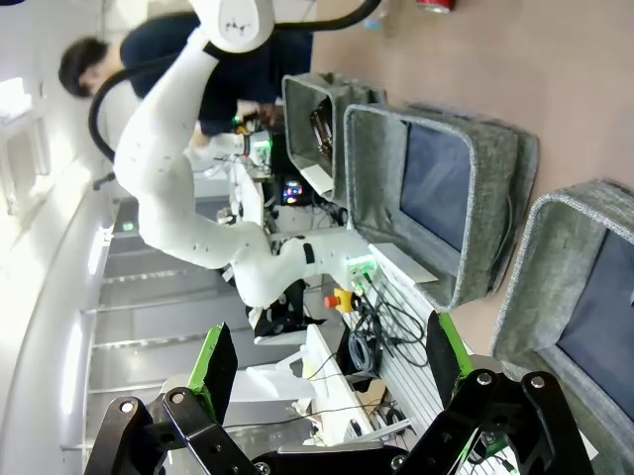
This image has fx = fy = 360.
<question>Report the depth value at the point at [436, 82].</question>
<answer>That's 48.5 cm.</answer>
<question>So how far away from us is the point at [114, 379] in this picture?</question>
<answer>Around 311.4 cm.</answer>
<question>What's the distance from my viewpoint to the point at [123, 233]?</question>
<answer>Around 506.7 cm.</answer>
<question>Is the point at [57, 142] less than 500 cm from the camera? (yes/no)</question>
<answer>Yes.</answer>
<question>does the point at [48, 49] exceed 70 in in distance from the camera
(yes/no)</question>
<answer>Yes.</answer>
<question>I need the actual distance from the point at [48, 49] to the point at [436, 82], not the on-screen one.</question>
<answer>It's about 395.3 cm.</answer>
